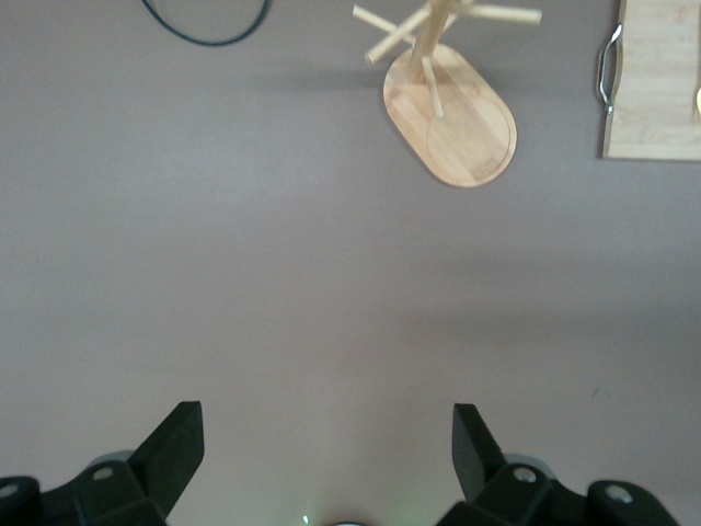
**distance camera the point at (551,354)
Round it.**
Around 66 centimetres.

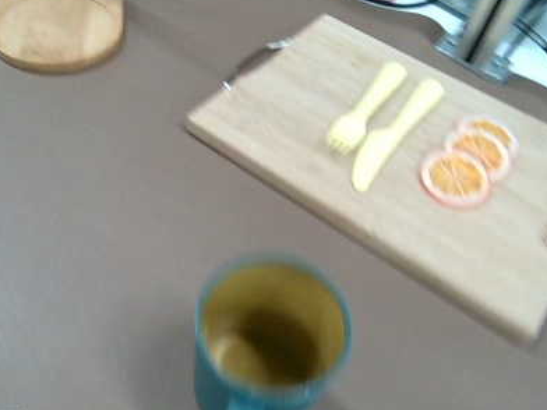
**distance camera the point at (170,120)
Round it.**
Around 50 centimetres.

